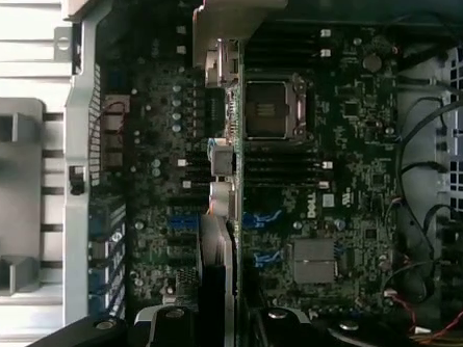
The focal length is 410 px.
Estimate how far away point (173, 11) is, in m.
0.396
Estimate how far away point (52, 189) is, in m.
0.441
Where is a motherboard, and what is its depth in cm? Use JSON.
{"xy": [319, 90], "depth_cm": 43.1}
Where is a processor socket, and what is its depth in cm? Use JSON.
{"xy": [276, 107], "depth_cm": 42.6}
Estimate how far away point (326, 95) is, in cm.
43.1
